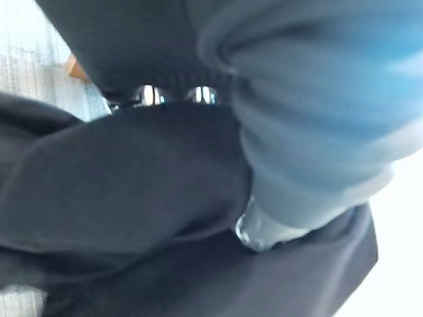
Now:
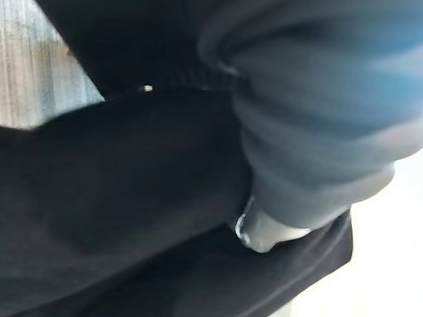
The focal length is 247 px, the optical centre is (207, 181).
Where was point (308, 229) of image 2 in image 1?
on the gripper
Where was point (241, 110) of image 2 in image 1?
on the gripper
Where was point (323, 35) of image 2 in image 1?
on the gripper
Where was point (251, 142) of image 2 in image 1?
on the gripper
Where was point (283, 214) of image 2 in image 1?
on the gripper
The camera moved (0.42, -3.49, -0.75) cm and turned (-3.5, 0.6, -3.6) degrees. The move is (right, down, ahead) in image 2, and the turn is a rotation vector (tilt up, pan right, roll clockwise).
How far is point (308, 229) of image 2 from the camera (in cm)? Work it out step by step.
Match in image 1: it moves with the camera, so can't triangulate
Depth ≈ 8.5 cm
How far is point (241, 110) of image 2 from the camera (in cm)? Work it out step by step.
Match in image 1: it moves with the camera, so can't triangulate
Depth ≈ 6.3 cm
